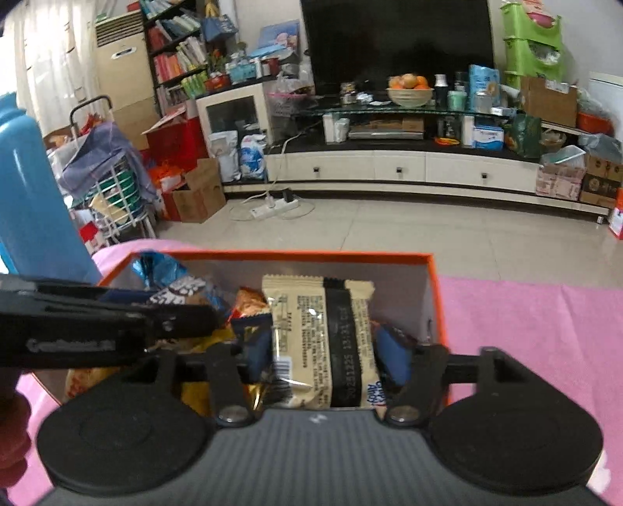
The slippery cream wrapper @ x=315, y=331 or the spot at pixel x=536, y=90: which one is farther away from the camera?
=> The spot at pixel x=536, y=90
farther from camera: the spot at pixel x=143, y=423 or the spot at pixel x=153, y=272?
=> The spot at pixel x=153, y=272
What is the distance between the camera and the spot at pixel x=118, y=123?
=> 155.2cm
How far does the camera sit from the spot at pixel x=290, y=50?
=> 146.9cm
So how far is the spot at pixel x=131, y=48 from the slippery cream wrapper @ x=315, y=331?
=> 256.0cm
